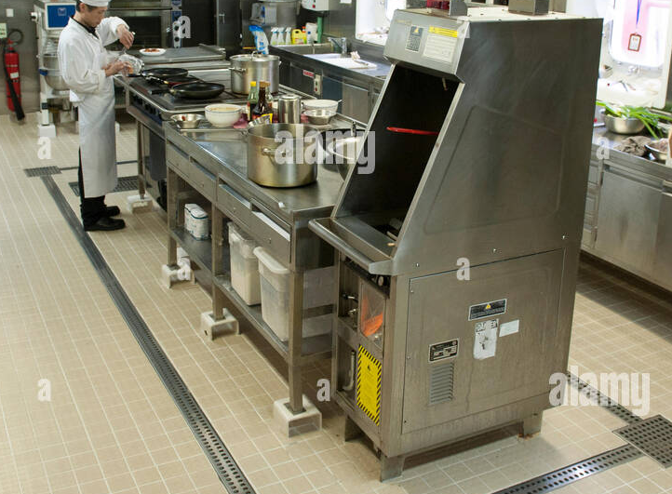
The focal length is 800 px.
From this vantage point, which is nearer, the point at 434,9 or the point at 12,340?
the point at 434,9

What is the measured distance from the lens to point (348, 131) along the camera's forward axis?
14.4ft

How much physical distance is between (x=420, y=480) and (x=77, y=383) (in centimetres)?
176

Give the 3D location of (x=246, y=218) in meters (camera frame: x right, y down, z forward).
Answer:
(-0.43, -0.14, 3.81)

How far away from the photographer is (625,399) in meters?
4.04

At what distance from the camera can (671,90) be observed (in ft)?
17.2

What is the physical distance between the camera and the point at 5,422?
12.1 ft

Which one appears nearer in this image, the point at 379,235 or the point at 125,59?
the point at 379,235

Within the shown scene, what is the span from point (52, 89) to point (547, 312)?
300 inches

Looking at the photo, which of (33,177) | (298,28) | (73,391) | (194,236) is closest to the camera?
(73,391)

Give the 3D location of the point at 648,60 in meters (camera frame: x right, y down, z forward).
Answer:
(2.26, -1.36, 5.77)

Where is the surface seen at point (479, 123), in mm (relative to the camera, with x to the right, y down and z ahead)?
(529, -458, 2944)

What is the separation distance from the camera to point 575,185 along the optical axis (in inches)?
130

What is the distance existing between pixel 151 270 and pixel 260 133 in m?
2.06

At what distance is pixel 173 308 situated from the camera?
485cm

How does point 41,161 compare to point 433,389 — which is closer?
point 433,389

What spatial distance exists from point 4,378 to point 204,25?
7.15m

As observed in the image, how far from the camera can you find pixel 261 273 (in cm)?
387

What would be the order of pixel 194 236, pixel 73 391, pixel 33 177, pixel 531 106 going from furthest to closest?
1. pixel 33 177
2. pixel 194 236
3. pixel 73 391
4. pixel 531 106

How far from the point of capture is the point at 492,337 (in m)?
3.32

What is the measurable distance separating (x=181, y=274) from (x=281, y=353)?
5.26 ft

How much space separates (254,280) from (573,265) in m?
1.56

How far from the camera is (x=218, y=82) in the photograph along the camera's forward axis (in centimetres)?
599
